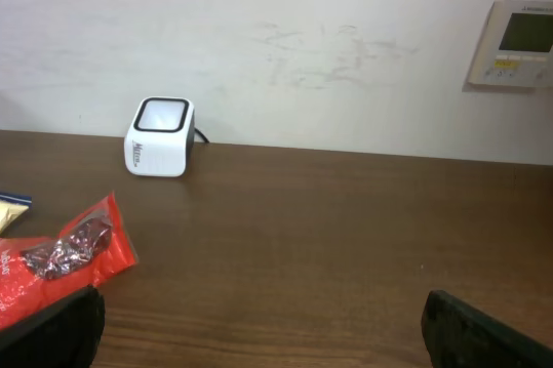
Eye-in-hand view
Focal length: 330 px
How far the fingers are from the red snack packet?
=> 10.6 inches.
